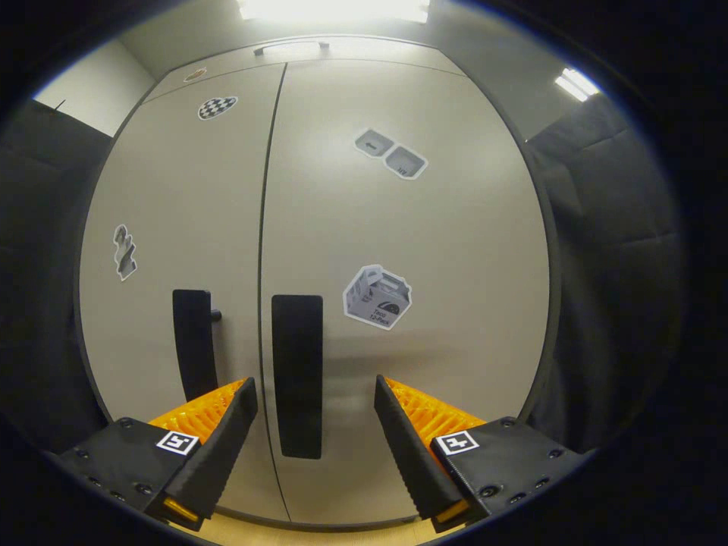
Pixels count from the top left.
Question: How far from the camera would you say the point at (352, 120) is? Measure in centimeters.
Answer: 18.5

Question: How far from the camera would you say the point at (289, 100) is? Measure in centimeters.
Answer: 18.1

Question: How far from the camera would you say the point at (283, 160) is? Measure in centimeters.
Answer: 17.4

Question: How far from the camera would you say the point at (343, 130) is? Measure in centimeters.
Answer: 18.2

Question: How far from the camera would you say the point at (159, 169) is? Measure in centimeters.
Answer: 16.3

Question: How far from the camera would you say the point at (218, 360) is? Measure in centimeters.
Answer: 15.6

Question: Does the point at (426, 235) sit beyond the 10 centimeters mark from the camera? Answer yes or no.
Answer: yes

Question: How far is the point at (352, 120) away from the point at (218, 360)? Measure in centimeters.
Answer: 26.5

